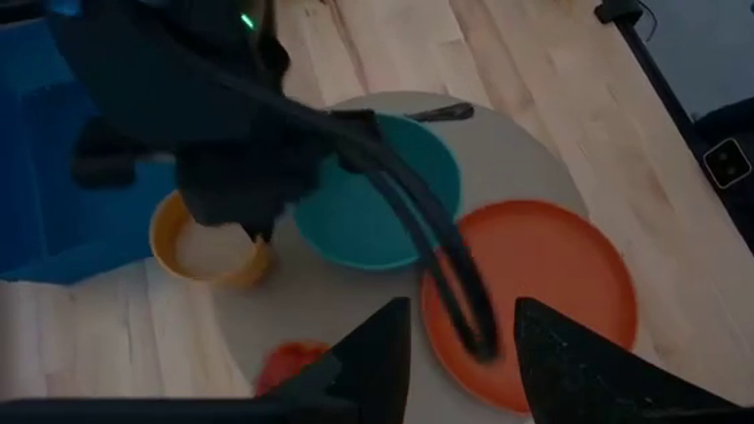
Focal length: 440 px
Question: What is the lateral distance, with direction, from the gripper tips to the yellow cup at 202,254? Tell me briefly.
Answer: About 20.3 centimetres to the left.

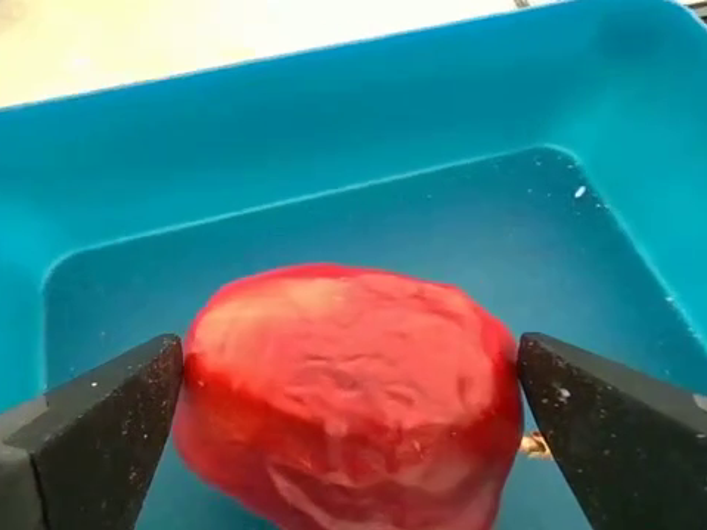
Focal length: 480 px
Question: What is the lateral distance, with direction, from the gripper tips to the red apple at 344,386? Tell me briefly.
Answer: About 0.4 centimetres to the left.

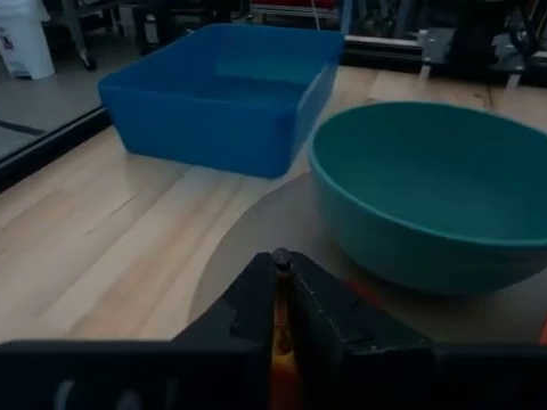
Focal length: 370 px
Question: What is the lateral distance, with direction, from the gripper tips to the teal bowl at 459,194? Tell me briefly.
Answer: About 13.5 centimetres to the right.

